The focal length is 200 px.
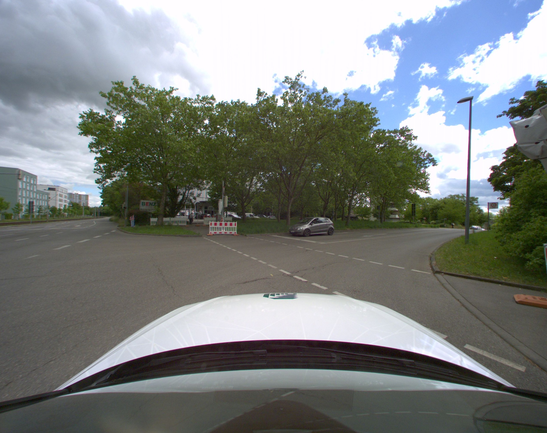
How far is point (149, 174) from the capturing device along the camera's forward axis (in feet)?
77.7

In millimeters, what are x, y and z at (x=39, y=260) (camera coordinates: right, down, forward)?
(-7920, 1487, 6815)

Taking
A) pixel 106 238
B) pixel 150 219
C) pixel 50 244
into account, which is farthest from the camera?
pixel 150 219

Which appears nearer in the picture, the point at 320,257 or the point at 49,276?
the point at 49,276

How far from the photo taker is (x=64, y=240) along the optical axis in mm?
12615

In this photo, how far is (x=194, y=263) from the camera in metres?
6.48

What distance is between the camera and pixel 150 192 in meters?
27.3

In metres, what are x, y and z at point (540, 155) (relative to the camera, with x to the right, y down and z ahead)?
(3.59, -0.81, 2.79)

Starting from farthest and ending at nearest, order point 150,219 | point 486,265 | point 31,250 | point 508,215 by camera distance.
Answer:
1. point 150,219
2. point 31,250
3. point 508,215
4. point 486,265

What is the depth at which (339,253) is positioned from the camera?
28.5 feet

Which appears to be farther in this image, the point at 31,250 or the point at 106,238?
the point at 106,238

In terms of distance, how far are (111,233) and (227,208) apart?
954 inches

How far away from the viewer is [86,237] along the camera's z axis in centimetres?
1424

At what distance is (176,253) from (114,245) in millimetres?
4459

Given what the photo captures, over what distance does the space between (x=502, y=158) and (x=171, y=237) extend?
1400 inches

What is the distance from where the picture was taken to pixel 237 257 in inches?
305

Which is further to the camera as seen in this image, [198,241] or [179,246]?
[198,241]

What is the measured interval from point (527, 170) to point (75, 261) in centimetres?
1438

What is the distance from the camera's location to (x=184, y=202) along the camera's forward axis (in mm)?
30642

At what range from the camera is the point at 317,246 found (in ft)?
34.9

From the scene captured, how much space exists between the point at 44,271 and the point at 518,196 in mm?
14305

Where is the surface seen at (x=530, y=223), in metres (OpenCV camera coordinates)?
(6.32, 0.21, 5.11)

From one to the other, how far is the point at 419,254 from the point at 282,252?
5789 mm
